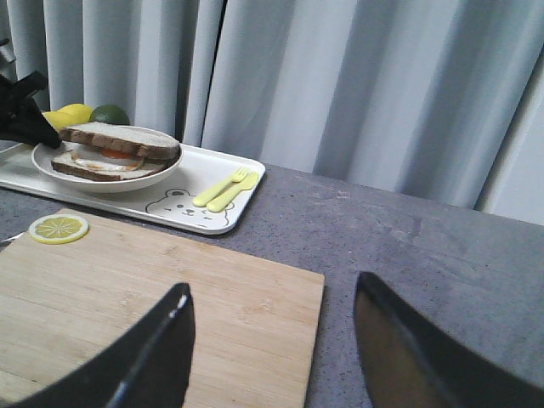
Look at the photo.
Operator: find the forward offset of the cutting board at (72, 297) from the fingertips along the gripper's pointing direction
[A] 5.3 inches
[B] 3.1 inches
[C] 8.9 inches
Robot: C
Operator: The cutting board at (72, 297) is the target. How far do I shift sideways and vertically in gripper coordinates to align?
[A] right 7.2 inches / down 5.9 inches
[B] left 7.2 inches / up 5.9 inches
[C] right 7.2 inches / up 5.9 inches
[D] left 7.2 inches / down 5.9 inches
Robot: D
